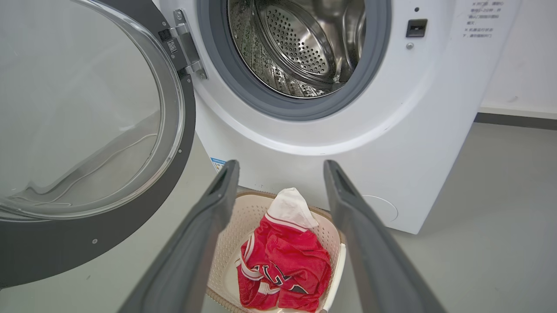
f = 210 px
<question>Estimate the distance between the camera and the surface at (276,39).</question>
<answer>75.4 centimeters</answer>
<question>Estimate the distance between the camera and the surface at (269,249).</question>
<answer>48.0 centimeters</answer>
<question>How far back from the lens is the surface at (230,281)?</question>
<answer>52.2 centimeters</answer>
